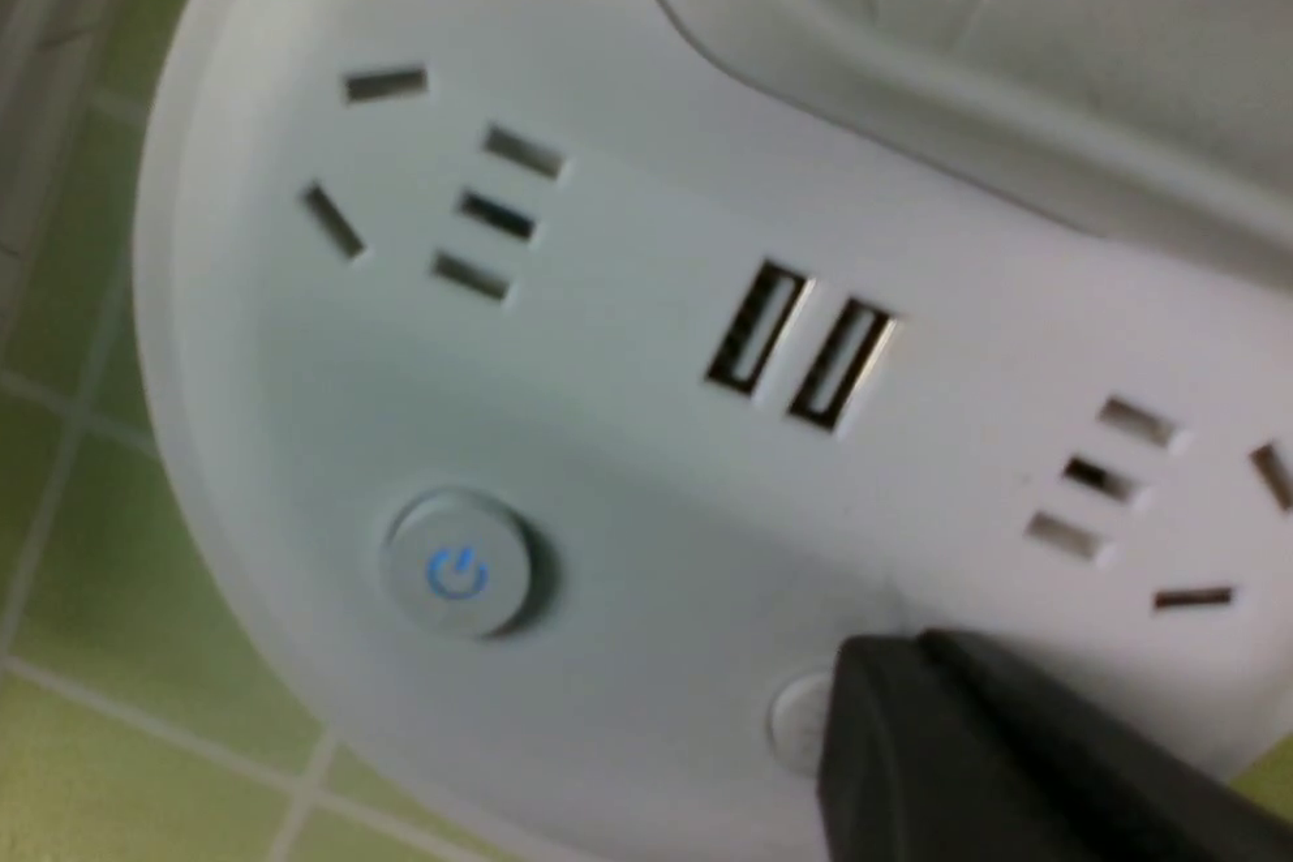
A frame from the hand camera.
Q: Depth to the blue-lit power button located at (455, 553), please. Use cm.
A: about 11.9cm
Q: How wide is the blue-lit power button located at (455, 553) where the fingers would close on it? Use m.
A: about 0.015m
